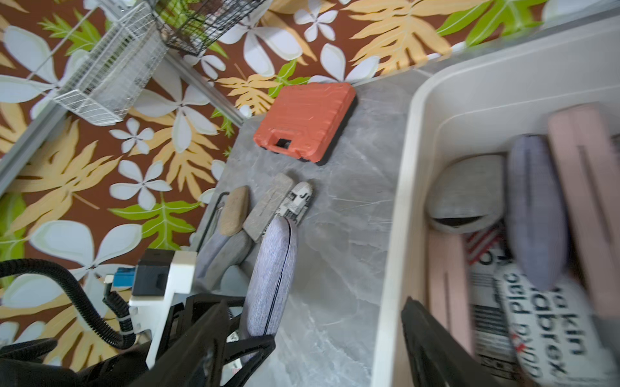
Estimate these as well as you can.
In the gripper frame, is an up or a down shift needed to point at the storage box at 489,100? up
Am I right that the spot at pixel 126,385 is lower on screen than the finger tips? yes
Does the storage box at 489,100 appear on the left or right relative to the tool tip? right
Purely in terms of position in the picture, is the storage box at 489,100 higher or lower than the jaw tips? higher
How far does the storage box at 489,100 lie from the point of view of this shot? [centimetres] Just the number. 22.2
